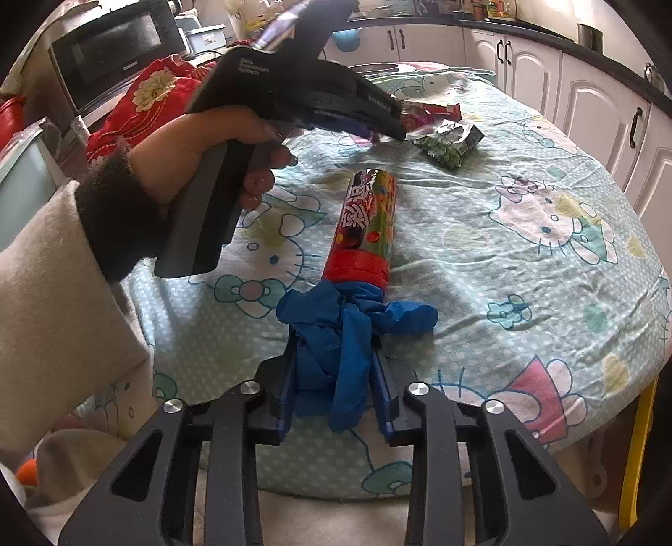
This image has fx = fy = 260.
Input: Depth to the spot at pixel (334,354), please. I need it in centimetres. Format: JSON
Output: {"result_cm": 9.8}
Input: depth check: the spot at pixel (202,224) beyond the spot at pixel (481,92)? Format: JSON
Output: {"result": false}
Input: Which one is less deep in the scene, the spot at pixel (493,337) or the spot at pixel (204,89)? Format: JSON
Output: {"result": "spot at pixel (204,89)"}
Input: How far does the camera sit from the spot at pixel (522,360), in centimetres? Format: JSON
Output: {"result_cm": 9.8}
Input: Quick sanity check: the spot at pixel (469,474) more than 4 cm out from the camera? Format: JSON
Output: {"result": true}
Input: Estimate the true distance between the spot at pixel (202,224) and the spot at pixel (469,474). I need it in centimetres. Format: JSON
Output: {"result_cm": 18.7}
